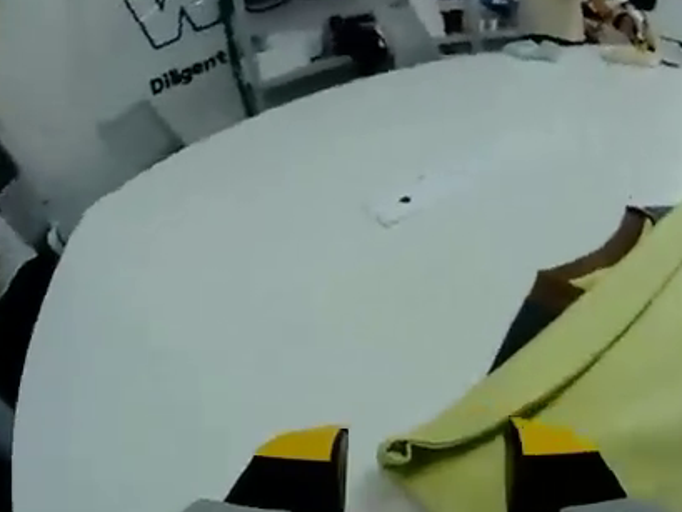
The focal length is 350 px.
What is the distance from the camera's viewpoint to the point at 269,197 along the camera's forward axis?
14.91 inches

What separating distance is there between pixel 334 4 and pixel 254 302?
261.0 centimetres

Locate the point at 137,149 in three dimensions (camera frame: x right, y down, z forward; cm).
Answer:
(-97.2, -48.3, 140.1)

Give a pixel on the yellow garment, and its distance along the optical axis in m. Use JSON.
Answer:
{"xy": [666, 352], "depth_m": 0.118}

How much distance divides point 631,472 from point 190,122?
2.477 m

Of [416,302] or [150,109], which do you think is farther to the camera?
[150,109]

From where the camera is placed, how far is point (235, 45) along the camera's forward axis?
78.13 inches

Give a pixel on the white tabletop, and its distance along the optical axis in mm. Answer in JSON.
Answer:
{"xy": [300, 235], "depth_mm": 301}

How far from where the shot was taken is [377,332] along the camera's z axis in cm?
19.9

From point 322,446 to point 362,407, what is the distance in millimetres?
78

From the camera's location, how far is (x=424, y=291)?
214 millimetres

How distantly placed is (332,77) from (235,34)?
0.777 m

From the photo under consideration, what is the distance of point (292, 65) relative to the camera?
1692 millimetres

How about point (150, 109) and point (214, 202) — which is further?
point (150, 109)

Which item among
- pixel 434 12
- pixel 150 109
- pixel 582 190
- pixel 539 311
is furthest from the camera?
pixel 434 12

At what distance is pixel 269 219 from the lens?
13.45 inches

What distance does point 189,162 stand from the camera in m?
0.614

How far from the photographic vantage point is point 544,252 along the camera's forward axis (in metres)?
0.208

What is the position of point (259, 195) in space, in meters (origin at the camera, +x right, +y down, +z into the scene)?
(-0.094, -0.067, 0.390)
